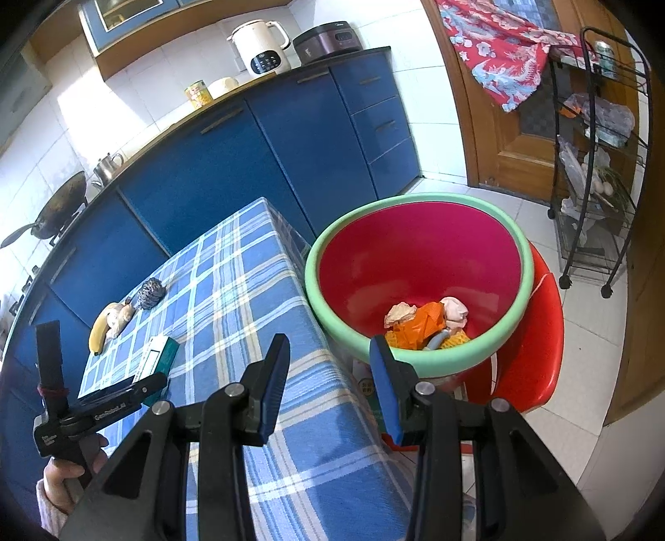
### Does the camera see the spot at pixel (x=162, y=260) at a greater distance than the spot at pixel (x=329, y=386)?
yes

### Are the camera and the spot at pixel (x=397, y=418) separated by more than 2 in?
yes

### what depth is the spot at pixel (x=450, y=158) at
In inches, please. Leave out the unit.
44.1

### Depth estimate for the spot at pixel (x=442, y=176), please. In inches, please. Leave out the unit.
48.8

### What's the camera depth reading for the spot at pixel (x=193, y=122)? In inches, please. Leave out the unit.
22.0

### What's the as-the-crow-flies distance from the spot at pixel (x=397, y=418) to the spot at pixel (x=317, y=466)? In inches, please. Leave out the unit.
4.0

